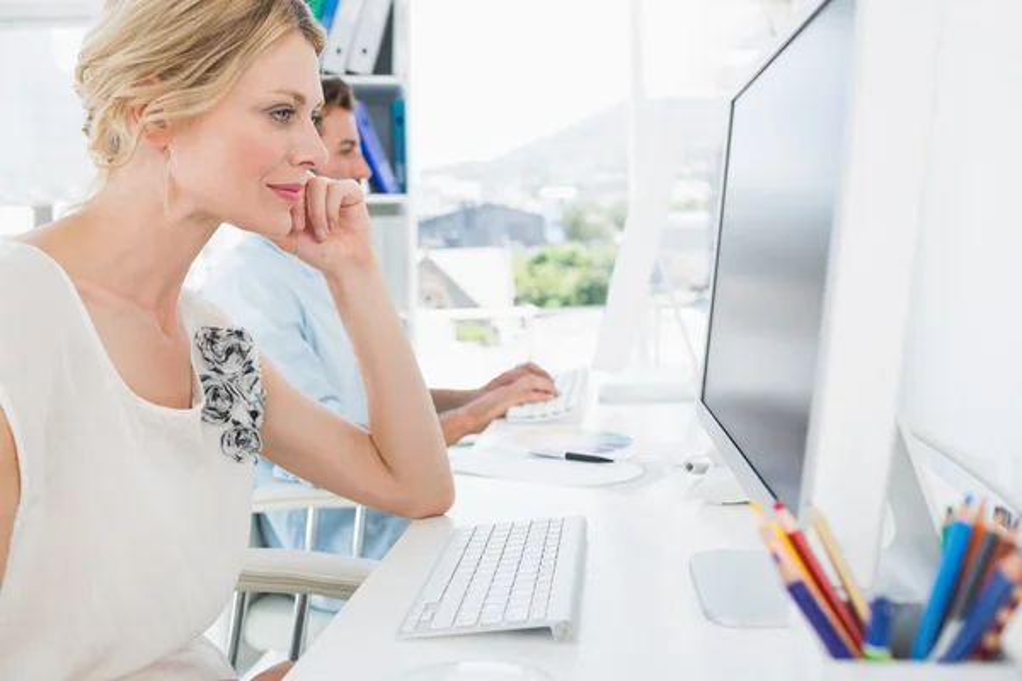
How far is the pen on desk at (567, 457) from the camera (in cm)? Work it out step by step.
Edge pixels: (530, 452), (614, 461)
True span parallel to the image plane ~ 11.7 cm
Apparent span = sqrt((614 - 530)**2 + (461 - 452)**2) = 84 px
Focal length ~ 1010 px
Distance from the camera = focal length * true span / apparent span = 1010 * 11.7 / 84 = 140.7 cm
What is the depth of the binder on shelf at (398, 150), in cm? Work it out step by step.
Edge pixels: (398, 96), (400, 193)
True span parallel to the image plane ~ 27.5 cm
Apparent span = sqrt((400 - 398)**2 + (193 - 96)**2) = 97 px
Distance from the camera = focal length * true span / apparent span = 1010 * 27.5 / 97 = 286.3 cm
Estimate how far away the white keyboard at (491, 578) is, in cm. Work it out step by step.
Edge pixels: (401, 623), (578, 623)
True span parallel to the image plane ~ 14.9 cm
Apparent span = 578 - 401 = 177 px
Distance from the camera = focal length * true span / apparent span = 1010 * 14.9 / 177 = 85.0 cm
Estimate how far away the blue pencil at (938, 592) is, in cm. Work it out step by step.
Edge pixels: (965, 505), (920, 660)
True span parallel to the image plane ~ 6.7 cm
Apparent span = sqrt((965 - 920)**2 + (660 - 505)**2) = 161 px
Distance from the camera = focal length * true span / apparent span = 1010 * 6.7 / 161 = 42.0 cm
